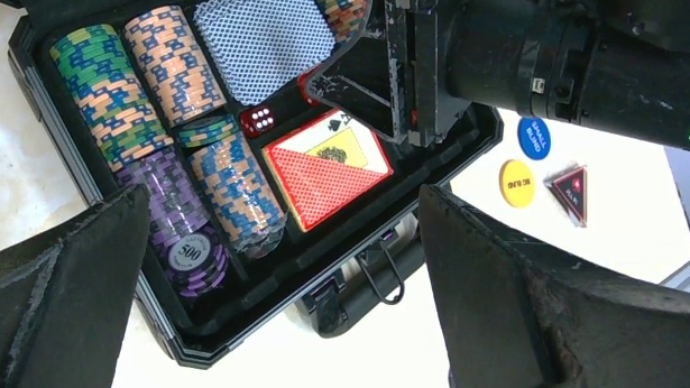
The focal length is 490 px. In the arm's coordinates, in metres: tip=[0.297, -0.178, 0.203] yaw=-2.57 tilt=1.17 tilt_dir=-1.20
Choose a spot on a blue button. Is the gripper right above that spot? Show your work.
Blue button: at (534, 131)
Going straight down, the gripper lands at: (173, 225)
Offset right in the image ~ 0.386 m
Offset up in the image ~ 0.114 m
Image right, in the arm's axes = (cos(yaw), sin(yaw)) = (cos(-2.57), sin(-2.57)) = (-0.841, -0.541)
Image up, in the arm's axes = (-sin(yaw), cos(yaw)) = (0.541, -0.841)
Move = offset right * image right + offset up * image up = 0.386 * (-0.841, -0.541) + 0.114 * (0.541, -0.841) = (-0.263, -0.305) m
New position = tip + move = (0.297, -0.178) + (-0.263, -0.305) = (0.034, -0.483) m
Length of the move = sqrt((-0.263)**2 + (-0.305)**2) = 0.403 m
Lined up (within 0.02 m)? 0.403 >= 0.02, so no
